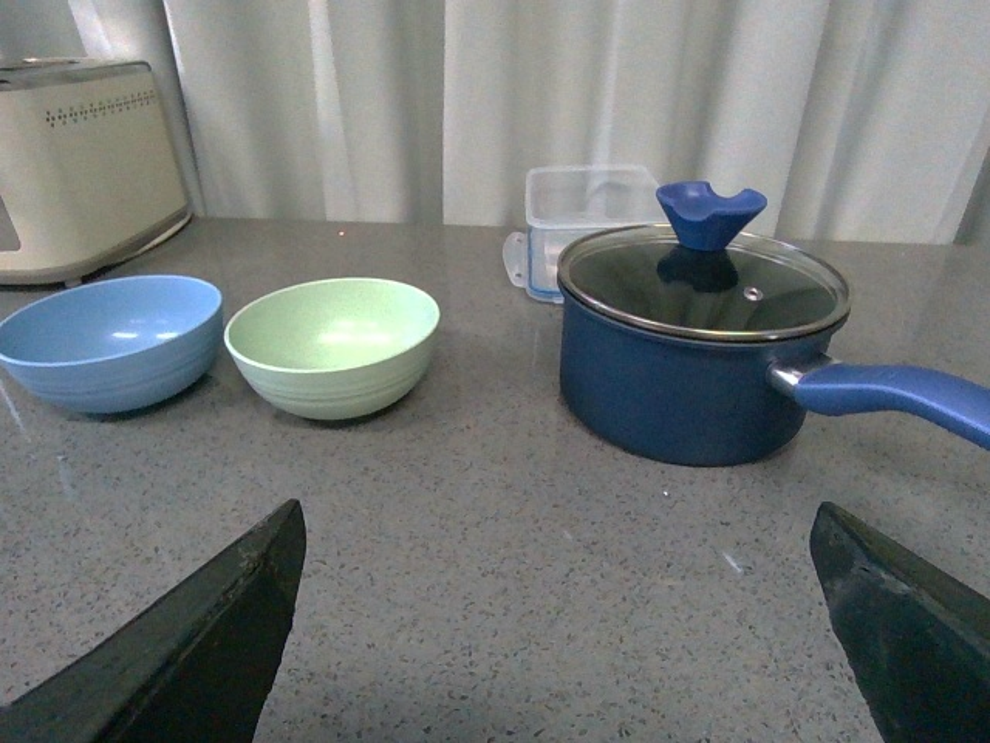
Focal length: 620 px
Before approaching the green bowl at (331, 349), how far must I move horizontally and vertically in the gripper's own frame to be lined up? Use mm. The in-plane displacement from the gripper axis to the green bowl at (331, 349) amounts to 126 mm left and 132 mm down.
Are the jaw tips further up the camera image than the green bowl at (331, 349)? No.
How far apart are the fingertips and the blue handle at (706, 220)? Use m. Estimated at 0.282 m.
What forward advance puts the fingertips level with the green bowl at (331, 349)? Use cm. Estimated 31.6 cm.
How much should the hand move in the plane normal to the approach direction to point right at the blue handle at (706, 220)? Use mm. It's 107 mm right and 24 mm down in the gripper's frame.
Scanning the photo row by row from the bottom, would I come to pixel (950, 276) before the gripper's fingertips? No.
